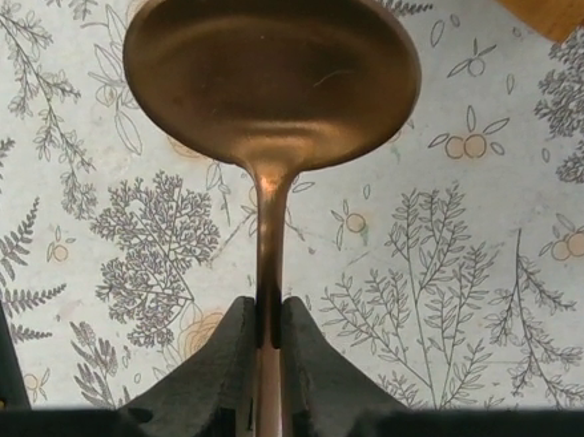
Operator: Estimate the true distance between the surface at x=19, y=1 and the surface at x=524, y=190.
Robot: 230 mm
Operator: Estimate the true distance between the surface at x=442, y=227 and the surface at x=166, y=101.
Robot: 170 mm
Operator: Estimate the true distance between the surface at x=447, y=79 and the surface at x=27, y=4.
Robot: 182 mm
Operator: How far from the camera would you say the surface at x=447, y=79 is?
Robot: 237 mm
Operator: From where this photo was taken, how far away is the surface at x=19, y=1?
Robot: 247 mm
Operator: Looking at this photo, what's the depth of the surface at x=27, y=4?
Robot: 247 mm
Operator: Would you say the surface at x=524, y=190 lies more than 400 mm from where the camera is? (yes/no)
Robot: No
